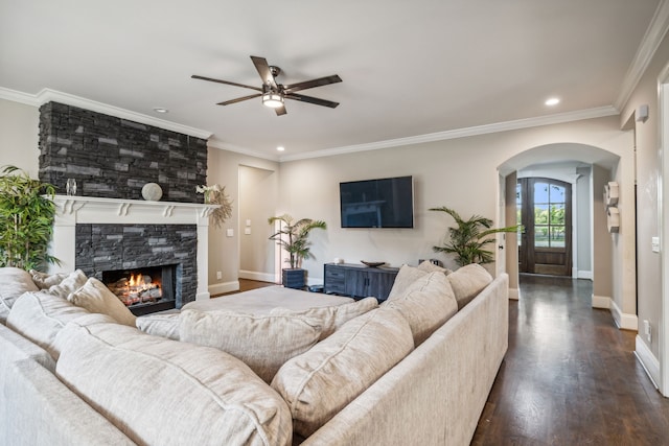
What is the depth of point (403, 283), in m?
2.62
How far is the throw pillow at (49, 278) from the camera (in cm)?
204.5
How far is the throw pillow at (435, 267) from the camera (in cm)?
265.4
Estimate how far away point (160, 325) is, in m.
1.25
